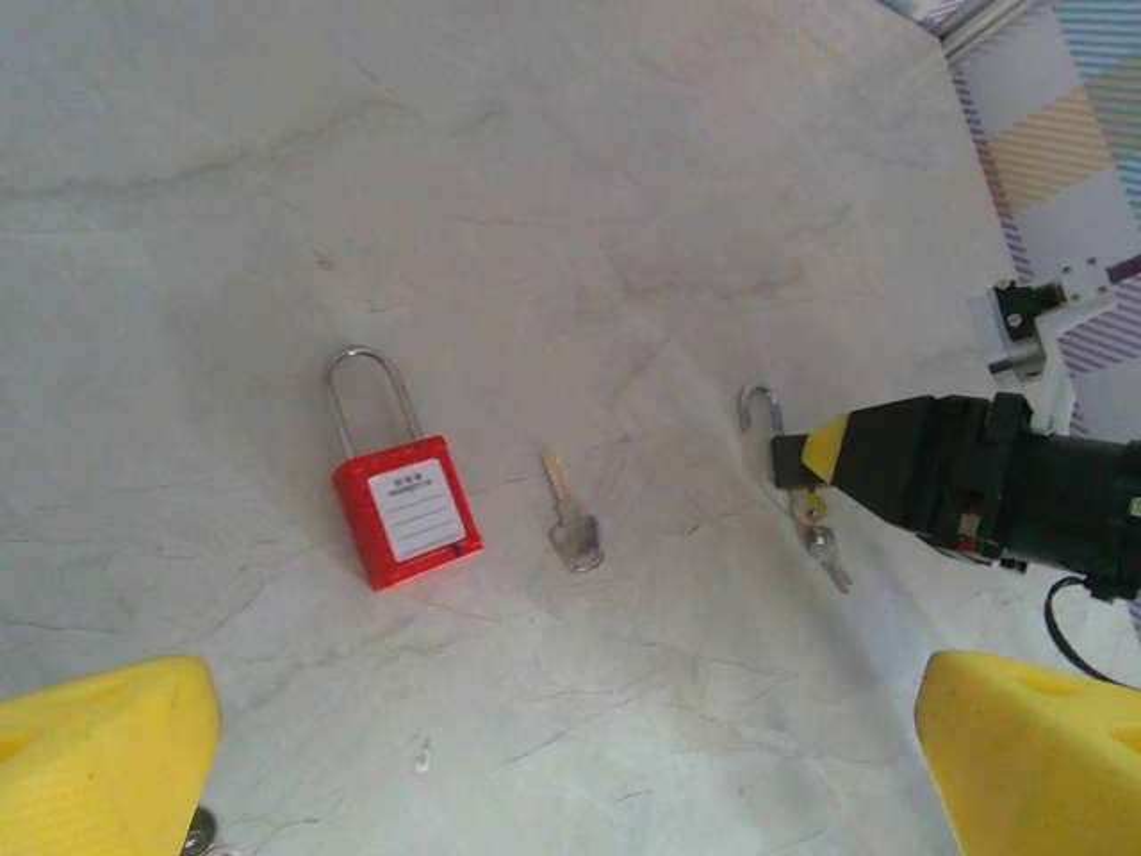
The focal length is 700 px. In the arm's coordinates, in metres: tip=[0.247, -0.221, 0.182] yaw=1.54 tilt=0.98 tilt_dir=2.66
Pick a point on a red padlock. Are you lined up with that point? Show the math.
Red padlock: at (407, 516)
Going straight down, the gripper lands at: (276, 708)
Gap right in the picture ≈ 0.030 m
Gap up in the picture ≈ 0.061 m
Picture right, in the arm's axes = (cos(yaw), sin(yaw)) = (cos(1.54), sin(1.54)) = (0.031, 1.000)
Picture up, in the arm's axes = (-sin(yaw), cos(yaw)) = (-1.000, 0.031)
Move = gap right × picture right + gap up × picture up = 0.030 × (0.031, 1.000) + 0.061 × (-1.000, 0.031) = (-0.060, 0.032) m
Goal = tip + move = (0.247, -0.221) + (-0.060, 0.032) = (0.187, -0.189) m
Length of the move = √((-0.060)² + 0.032²) = 0.068 m
Lined up (within 0.02 m)? 0.068 ≥ 0.02, so no
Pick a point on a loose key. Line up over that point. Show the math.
Loose key: at (571, 516)
Going straight down, the gripper lands at: (276, 708)
Gap right in the picture ≈ 0.109 m
Gap up in the picture ≈ 0.076 m
Picture right, in the arm's axes = (cos(yaw), sin(yaw)) = (cos(1.54), sin(1.54)) = (0.031, 1.000)
Picture up, in the arm's axes = (-sin(yaw), cos(yaw)) = (-1.000, 0.031)
Move = gap right × picture right + gap up × picture up = 0.109 × (0.031, 1.000) + 0.076 × (-1.000, 0.031) = (-0.073, 0.111) m
Goal = tip + move = (0.247, -0.221) + (-0.073, 0.111) = (0.174, -0.110) m
Length of the move = √((-0.073)² + 0.111²) = 0.133 m
Lined up to begin with (within 0.02 m)? 0.133 ≥ 0.02, so no
